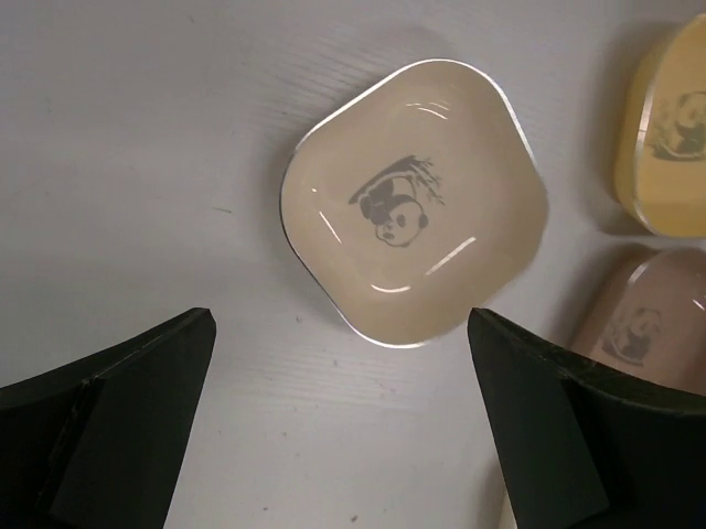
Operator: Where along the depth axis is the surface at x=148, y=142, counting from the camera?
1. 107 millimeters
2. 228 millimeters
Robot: 2
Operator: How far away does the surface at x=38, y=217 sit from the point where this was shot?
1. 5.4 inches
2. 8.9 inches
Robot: 2
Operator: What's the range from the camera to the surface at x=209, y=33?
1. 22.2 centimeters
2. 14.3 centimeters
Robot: 1
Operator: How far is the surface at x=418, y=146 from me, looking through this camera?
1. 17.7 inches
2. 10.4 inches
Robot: 2
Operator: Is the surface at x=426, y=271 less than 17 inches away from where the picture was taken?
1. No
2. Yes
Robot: 2
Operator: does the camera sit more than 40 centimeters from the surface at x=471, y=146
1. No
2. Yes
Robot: 1
